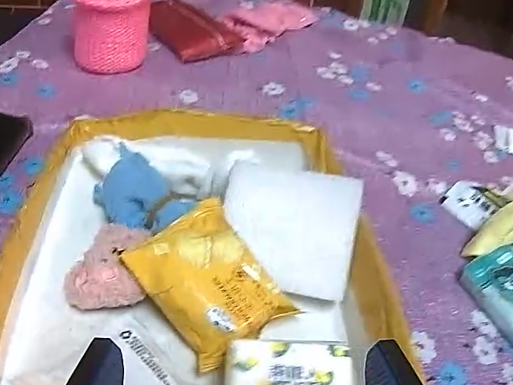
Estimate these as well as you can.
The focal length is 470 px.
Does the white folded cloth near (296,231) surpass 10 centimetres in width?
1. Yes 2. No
2. No
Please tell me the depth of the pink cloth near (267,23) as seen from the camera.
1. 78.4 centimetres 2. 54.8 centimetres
2. 54.8 centimetres
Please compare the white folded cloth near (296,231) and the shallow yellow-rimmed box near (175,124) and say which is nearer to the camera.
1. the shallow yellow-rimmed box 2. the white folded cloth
2. the white folded cloth
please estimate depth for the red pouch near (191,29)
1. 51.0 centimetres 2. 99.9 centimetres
1. 51.0 centimetres
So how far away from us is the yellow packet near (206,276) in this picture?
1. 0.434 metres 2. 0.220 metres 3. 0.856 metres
2. 0.220 metres
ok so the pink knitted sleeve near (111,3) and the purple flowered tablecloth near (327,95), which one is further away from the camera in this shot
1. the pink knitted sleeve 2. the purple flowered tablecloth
2. the purple flowered tablecloth
